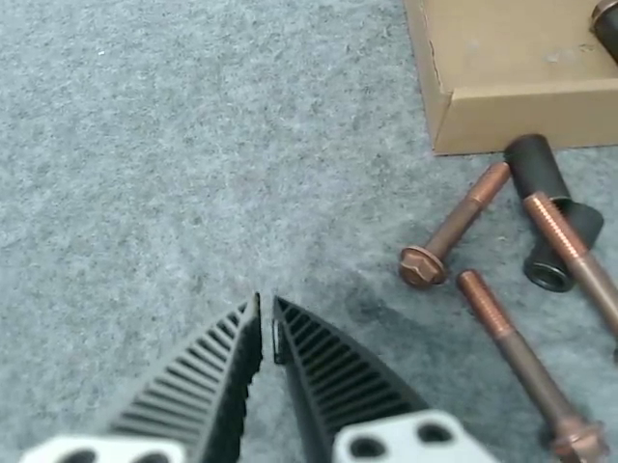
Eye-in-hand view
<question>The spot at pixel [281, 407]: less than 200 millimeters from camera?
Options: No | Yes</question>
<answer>Yes</answer>
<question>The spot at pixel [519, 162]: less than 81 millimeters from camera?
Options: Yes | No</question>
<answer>No</answer>
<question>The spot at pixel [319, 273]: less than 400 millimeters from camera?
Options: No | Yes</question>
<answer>Yes</answer>
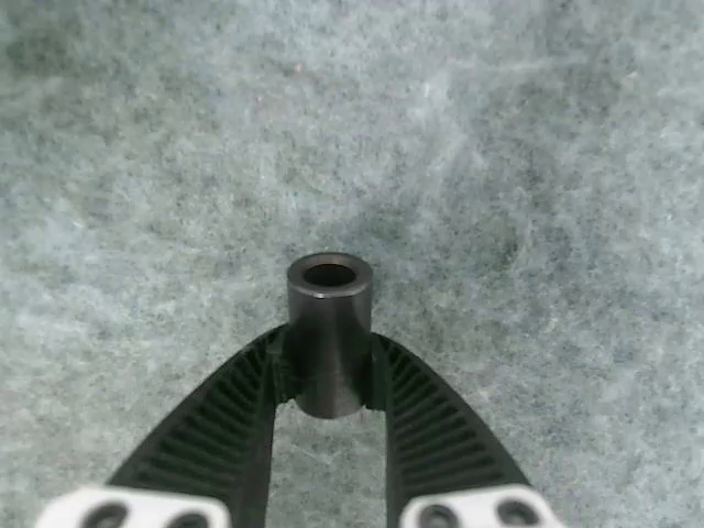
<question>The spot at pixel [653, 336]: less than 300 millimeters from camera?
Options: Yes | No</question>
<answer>Yes</answer>
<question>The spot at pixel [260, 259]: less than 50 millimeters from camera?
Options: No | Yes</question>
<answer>No</answer>
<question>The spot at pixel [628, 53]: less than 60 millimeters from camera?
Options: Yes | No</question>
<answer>No</answer>
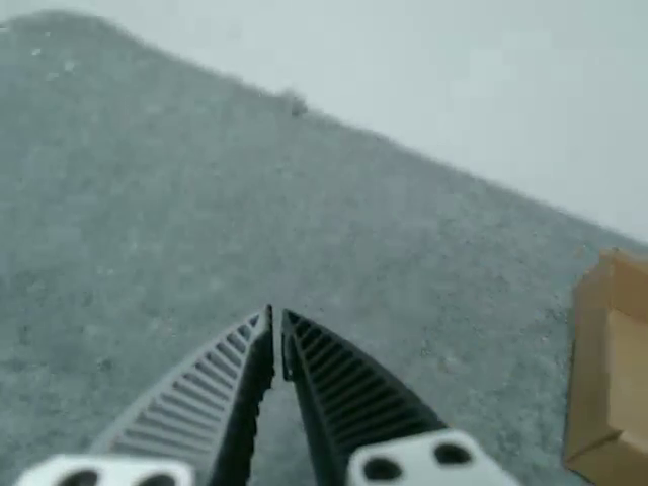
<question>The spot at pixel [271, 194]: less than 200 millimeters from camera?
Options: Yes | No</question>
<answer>No</answer>
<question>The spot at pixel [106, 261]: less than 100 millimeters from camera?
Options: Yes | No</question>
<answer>No</answer>
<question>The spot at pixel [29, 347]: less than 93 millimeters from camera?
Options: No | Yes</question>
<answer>No</answer>
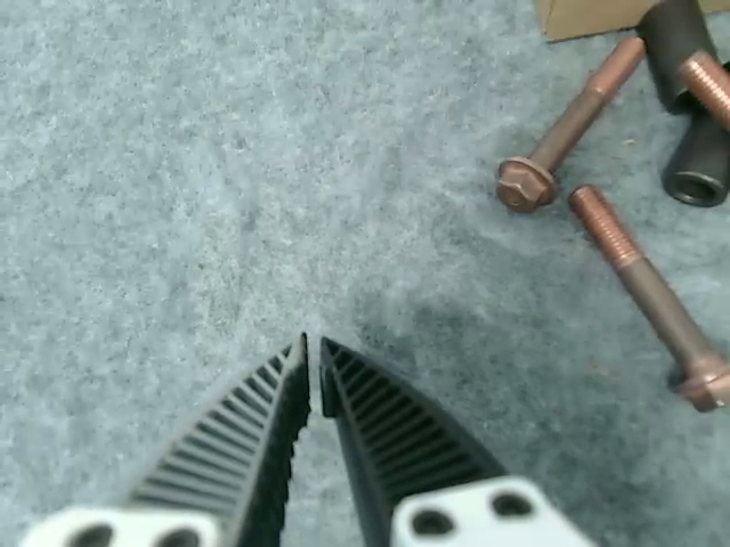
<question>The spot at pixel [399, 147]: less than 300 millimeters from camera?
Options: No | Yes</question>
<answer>Yes</answer>
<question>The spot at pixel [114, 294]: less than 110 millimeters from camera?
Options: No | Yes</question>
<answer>No</answer>
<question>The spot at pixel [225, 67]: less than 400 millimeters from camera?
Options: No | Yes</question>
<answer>Yes</answer>
